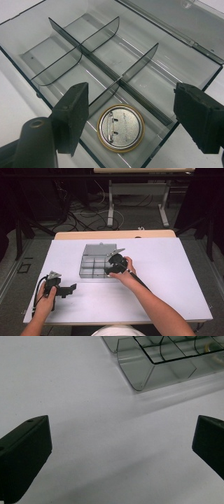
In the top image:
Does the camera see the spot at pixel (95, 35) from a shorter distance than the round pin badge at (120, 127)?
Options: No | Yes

No

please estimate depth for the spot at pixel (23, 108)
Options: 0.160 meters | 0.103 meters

0.160 meters

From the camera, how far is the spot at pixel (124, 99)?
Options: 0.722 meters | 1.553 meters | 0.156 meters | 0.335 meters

0.156 meters

